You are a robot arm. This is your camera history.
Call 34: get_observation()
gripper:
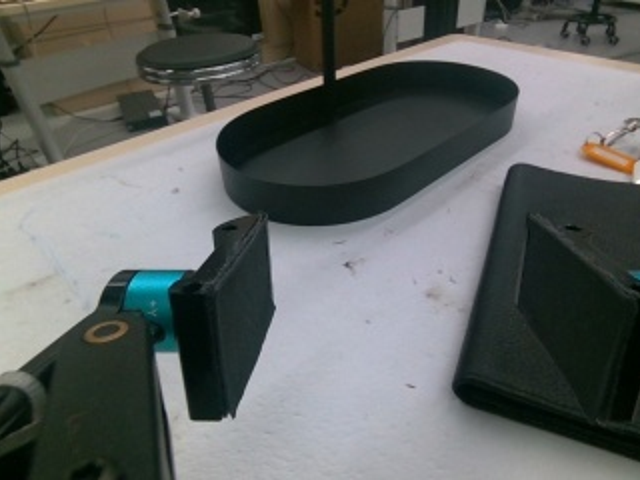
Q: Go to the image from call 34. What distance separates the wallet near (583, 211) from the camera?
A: 0.255 meters.
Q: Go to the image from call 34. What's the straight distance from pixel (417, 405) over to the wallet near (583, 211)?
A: 0.169 meters.
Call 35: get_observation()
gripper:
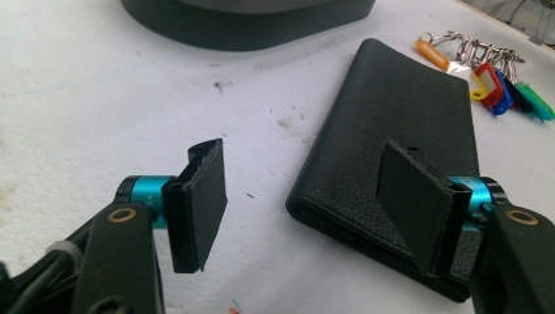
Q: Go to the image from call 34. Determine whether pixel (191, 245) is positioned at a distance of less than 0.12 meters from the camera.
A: No.
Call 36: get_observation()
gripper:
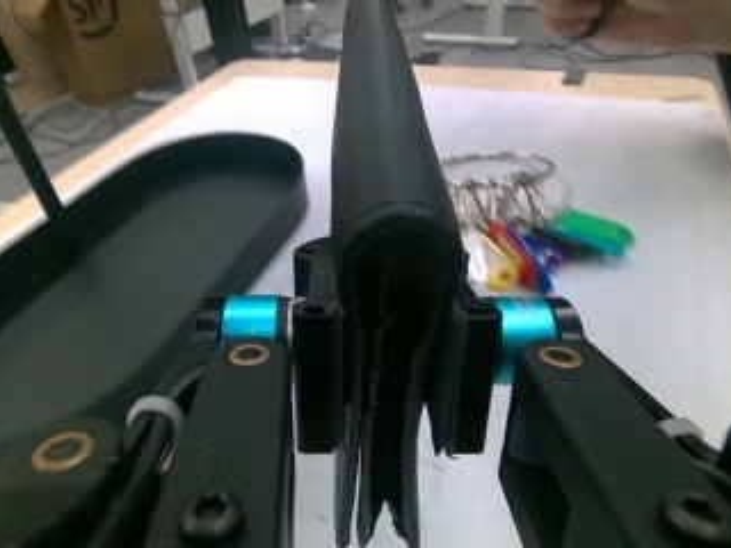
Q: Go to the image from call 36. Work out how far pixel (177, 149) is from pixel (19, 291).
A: 0.166 meters.
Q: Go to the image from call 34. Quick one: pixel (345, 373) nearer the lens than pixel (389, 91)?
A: Yes.
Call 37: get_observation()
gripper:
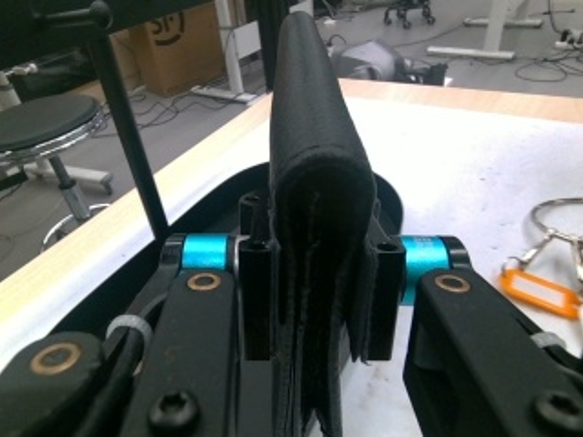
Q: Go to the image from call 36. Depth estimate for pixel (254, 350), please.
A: 0.075 meters.
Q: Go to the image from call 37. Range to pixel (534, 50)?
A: 2.432 meters.
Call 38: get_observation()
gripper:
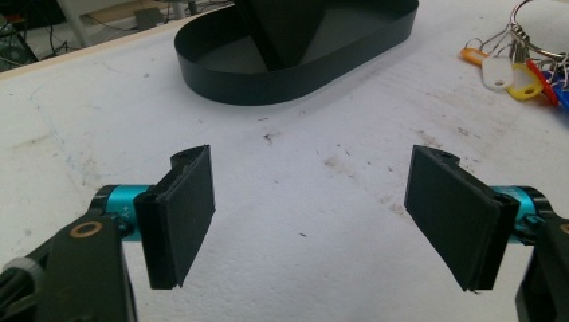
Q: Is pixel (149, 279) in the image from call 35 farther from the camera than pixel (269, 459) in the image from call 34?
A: No.
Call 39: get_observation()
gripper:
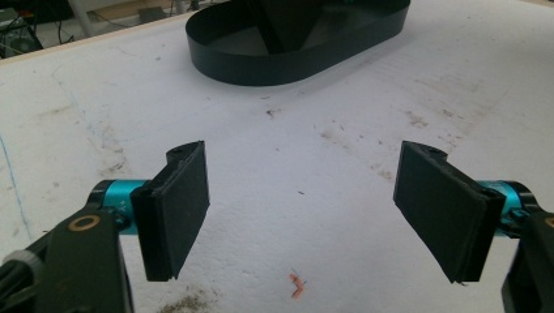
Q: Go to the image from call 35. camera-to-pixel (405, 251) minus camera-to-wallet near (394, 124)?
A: -0.059 meters.
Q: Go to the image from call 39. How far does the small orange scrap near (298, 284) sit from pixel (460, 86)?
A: 0.241 meters.
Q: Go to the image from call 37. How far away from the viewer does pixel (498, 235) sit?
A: 0.298 meters.
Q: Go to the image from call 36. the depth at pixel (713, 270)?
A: 0.294 meters.
